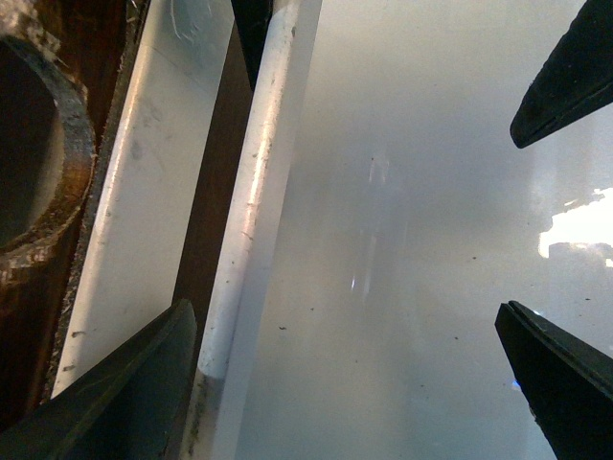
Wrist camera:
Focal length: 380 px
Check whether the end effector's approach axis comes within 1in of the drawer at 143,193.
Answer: No
